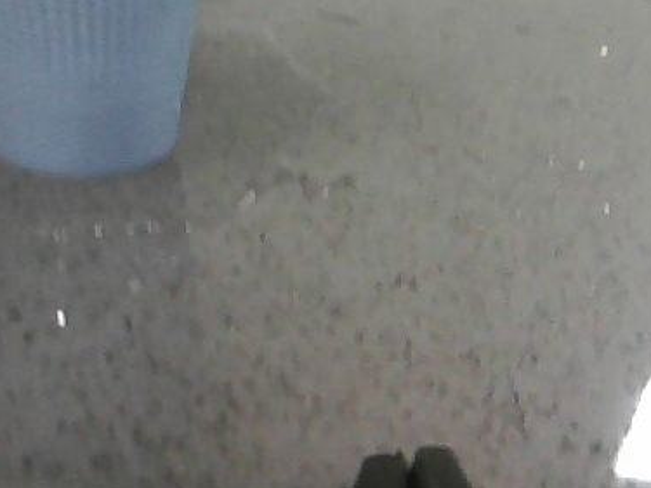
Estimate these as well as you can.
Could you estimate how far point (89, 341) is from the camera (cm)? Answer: 20.1 centimetres
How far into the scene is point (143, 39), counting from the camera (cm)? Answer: 23.6 centimetres
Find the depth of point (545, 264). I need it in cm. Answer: 25.2 centimetres
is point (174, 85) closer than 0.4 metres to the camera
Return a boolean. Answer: true
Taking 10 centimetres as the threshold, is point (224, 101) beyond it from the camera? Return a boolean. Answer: true
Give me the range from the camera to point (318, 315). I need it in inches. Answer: 8.6 inches
